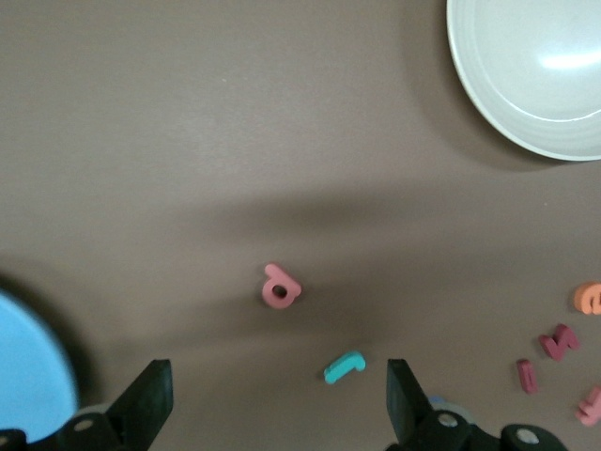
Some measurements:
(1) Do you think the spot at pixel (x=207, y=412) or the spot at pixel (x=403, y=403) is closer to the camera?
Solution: the spot at pixel (x=403, y=403)
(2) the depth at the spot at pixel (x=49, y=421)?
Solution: about 26.9 cm
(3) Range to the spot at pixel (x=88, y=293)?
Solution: about 26.5 cm
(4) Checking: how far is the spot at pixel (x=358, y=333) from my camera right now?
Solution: about 28.4 cm
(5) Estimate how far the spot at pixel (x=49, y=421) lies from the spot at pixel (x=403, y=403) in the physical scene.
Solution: about 28.0 cm
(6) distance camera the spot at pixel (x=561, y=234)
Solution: about 28.3 cm
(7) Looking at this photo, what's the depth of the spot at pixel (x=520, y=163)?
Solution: about 27.2 cm
